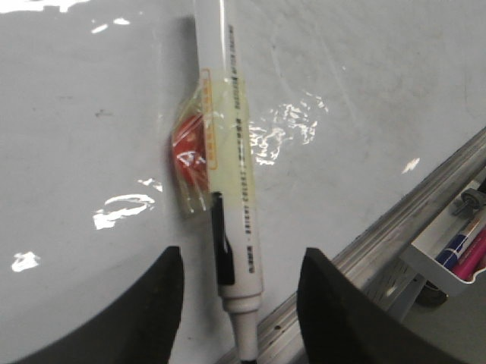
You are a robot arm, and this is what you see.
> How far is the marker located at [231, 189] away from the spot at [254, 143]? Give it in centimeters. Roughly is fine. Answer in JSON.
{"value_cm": 5}
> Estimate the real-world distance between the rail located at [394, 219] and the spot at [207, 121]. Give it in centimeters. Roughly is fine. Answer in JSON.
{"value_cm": 13}
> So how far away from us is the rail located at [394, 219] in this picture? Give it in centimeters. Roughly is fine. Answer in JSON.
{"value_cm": 20}
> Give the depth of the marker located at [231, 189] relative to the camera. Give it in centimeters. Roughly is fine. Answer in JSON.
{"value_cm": 12}
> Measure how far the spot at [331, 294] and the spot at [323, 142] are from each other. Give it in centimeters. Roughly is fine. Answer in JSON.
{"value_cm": 11}
